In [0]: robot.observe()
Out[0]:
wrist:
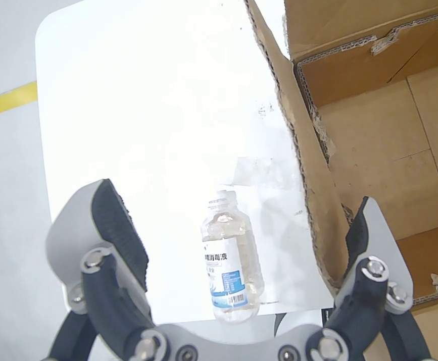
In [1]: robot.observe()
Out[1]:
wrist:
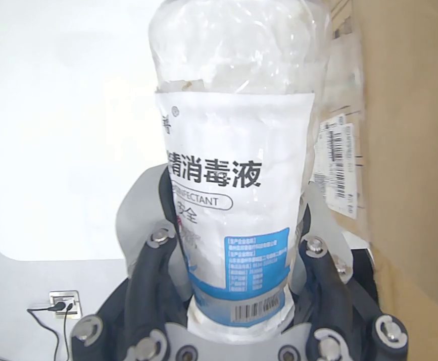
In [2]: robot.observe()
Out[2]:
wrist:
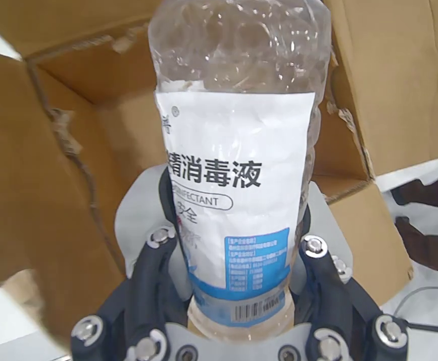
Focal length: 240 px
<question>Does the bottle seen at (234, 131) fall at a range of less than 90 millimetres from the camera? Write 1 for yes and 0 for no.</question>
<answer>1</answer>
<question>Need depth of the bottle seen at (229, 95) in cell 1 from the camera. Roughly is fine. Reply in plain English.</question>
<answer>67 millimetres or so.</answer>
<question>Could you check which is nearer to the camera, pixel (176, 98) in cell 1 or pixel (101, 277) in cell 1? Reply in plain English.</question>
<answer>The closer one is pixel (176, 98) in cell 1.</answer>
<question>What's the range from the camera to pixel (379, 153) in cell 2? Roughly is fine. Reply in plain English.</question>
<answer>That's 265 millimetres.</answer>
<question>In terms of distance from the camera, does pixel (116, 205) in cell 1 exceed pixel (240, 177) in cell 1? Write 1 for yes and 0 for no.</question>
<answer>1</answer>
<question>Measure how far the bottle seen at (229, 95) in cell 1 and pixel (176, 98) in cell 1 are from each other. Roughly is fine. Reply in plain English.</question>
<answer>About 17 millimetres, straight-line.</answer>
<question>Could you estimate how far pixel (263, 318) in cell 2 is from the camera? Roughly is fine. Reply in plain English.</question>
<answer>Close to 101 millimetres.</answer>
